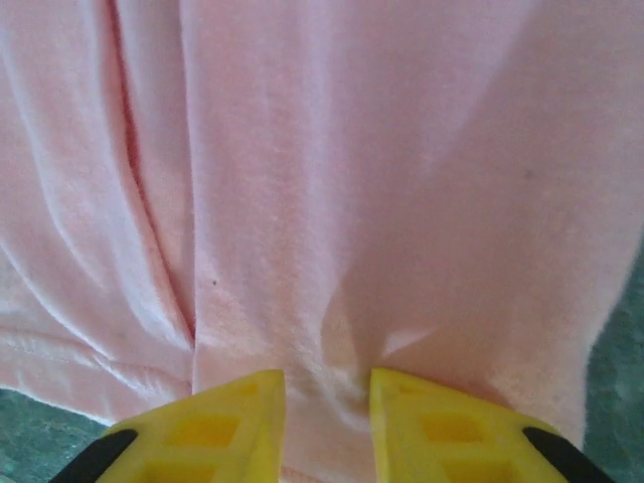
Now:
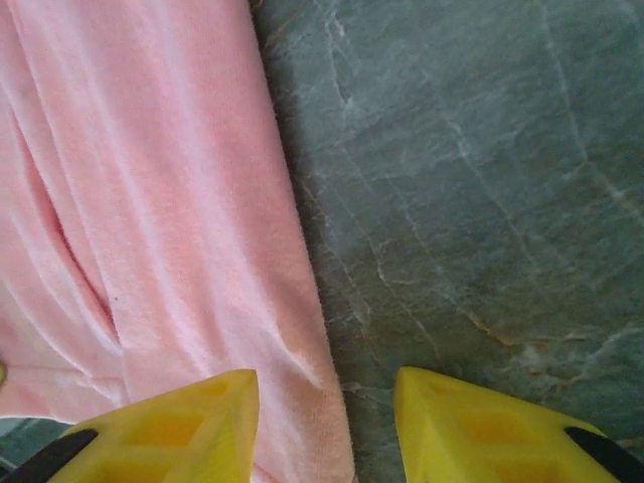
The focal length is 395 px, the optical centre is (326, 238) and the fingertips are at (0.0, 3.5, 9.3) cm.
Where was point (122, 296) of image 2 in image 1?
[228, 282]
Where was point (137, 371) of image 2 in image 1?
[214, 374]
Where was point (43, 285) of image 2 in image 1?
[53, 223]
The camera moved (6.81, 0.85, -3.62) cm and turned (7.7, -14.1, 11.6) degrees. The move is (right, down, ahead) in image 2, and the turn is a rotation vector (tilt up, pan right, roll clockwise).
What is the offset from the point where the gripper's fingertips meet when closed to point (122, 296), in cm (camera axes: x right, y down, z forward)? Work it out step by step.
In image 1: (228, 282)
Lens distortion: small
Corrected for the turn = (228, 282) rotated by (-7.7, 14.1, -11.6) degrees = (342, 344)
Disparity in x = 342 - 122 = 220 px
Pixels from centre = 342 - 326 = 16 px
Depth = (focal length * move right - pixels from centre * move ahead) / disparity = (395 * 6.81 - 16 * (-3.62)) / 220 = (2689.95 - (-57.92)) / 220 = 2747.87 / 220 = 12.5 cm
Right of the camera = (x - centre x) * depth / focal length = (122 - 326) * 12.5 / 395 = -6.5 cm
Down from the camera = (y - centre y) * depth / focal length = (296 - 238) * 12.5 / 395 = 1.8 cm
From the fingertips = (right, down, depth) - fingertips = (-6.5, 1.8, 12.5) - (0.0, 3.5, 9.3) = (-6.5, -1.7, 3.2) cm
Between the fingers? no
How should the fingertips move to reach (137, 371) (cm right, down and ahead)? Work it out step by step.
In image 1: (214, 374)
Lens distortion: small
Corrected for the turn = (214, 374) rotated by (-7.7, 14.1, -11.6) degrees = (346, 442)
Disparity in x = 346 - 137 = 209 px
Pixels from centre = 346 - 326 = 20 px
Depth = (focal length * move right - pixels from centre * move ahead) / disparity = (395 * 6.81 - 20 * (-3.62)) / 209 = (2689.95 - (-72.4)) / 209 = 2762.35 / 209 = 13.2 cm
Right of the camera = (x - centre x) * depth / focal length = (137 - 326) * 13.2 / 395 = -6.3 cm
Down from the camera = (y - centre y) * depth / focal length = (371 - 238) * 13.2 / 395 = 4.4 cm
From the fingertips = (right, down, depth) - fingertips = (-6.3, 4.4, 13.2) - (0.0, 3.5, 9.3) = (-6.3, 0.9, 3.9) cm
Between the fingers? no
